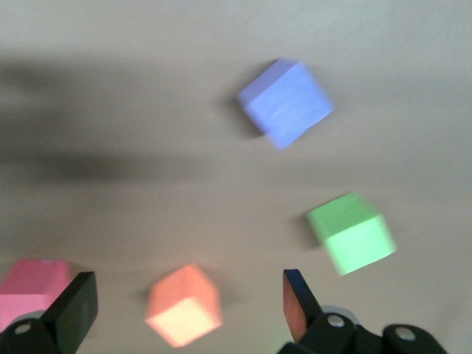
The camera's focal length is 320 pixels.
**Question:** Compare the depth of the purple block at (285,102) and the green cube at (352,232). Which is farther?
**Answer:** green cube

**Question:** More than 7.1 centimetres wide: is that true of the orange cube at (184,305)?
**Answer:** yes

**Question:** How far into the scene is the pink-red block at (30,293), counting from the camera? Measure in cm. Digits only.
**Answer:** 34.2

